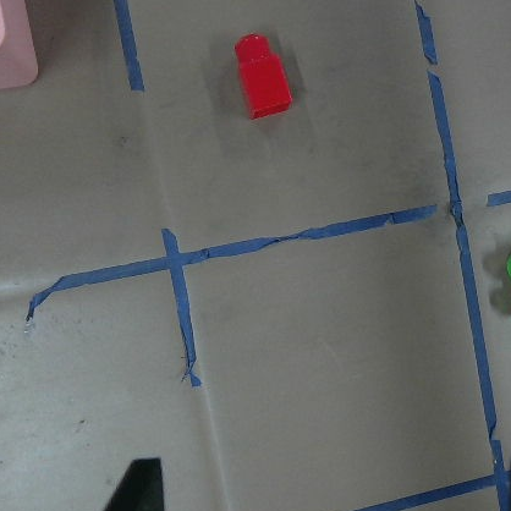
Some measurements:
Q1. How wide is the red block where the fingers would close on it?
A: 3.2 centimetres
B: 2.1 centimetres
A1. A: 3.2 centimetres

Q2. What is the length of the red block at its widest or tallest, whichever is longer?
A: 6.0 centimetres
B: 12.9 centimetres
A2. A: 6.0 centimetres

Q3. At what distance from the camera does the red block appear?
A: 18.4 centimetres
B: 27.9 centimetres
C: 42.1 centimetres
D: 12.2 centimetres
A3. C: 42.1 centimetres

